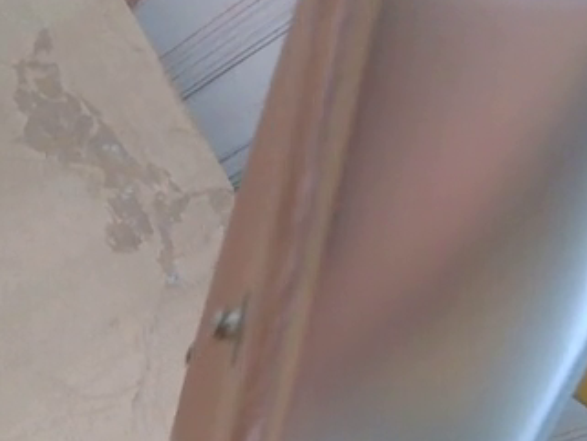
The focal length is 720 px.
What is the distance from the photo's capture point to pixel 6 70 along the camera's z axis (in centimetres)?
44.7

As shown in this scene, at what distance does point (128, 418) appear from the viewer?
40.1 cm

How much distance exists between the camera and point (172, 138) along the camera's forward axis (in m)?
0.608

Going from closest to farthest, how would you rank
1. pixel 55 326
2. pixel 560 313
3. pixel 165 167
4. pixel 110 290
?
pixel 560 313 → pixel 55 326 → pixel 110 290 → pixel 165 167

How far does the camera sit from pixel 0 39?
1.498 feet

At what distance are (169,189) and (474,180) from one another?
0.484 metres

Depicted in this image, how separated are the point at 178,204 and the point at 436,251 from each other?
1.575 ft

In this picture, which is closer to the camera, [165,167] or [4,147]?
[4,147]

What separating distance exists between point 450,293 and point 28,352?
30.7cm

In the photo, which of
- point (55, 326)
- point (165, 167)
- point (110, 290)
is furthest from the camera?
point (165, 167)

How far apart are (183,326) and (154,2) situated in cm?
36.9

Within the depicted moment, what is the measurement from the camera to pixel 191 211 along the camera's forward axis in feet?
1.892

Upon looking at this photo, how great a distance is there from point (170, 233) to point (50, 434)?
21.7 centimetres

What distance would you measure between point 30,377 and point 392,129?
311mm

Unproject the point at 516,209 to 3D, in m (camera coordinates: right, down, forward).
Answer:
(0.028, -0.001, 0.095)

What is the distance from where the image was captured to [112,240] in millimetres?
466

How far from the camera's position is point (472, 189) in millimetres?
94

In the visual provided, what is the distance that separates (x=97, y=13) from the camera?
0.591m

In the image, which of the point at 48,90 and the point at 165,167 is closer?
the point at 48,90

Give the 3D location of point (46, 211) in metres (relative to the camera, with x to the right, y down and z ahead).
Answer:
(-0.149, -0.006, 0.420)

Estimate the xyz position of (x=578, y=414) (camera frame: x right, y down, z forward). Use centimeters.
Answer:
(27.9, 19.1, 71.9)

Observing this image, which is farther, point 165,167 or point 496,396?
point 165,167

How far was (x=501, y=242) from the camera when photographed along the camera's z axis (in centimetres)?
9.7
